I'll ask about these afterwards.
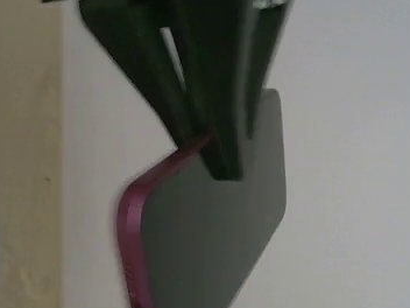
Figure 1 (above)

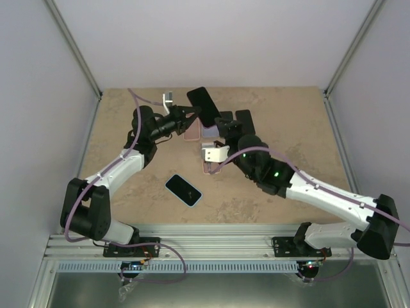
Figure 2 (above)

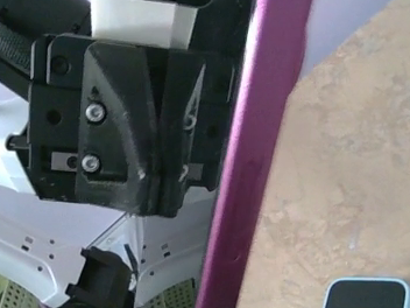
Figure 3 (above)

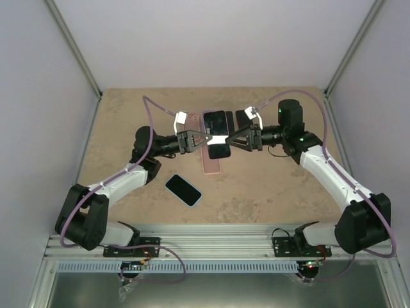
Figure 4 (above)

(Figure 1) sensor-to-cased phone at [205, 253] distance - 0.156 m
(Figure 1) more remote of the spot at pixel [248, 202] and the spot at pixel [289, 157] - the spot at pixel [289, 157]
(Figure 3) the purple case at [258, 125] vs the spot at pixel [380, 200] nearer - the purple case at [258, 125]
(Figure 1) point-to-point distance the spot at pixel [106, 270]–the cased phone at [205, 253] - 0.485 m
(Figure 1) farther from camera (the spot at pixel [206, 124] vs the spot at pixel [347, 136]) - the spot at pixel [347, 136]
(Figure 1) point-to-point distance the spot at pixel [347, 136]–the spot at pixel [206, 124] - 0.434 m
